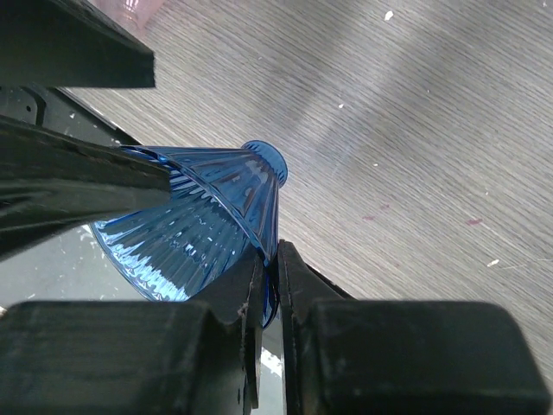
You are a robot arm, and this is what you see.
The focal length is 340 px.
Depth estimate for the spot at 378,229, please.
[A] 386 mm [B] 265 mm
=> B
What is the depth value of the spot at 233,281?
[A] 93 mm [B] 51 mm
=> A
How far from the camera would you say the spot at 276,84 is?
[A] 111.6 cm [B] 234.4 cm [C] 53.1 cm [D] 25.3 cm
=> D
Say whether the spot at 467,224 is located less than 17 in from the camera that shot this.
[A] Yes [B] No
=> A
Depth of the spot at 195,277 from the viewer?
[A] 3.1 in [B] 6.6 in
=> B
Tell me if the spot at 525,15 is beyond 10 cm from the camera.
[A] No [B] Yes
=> B
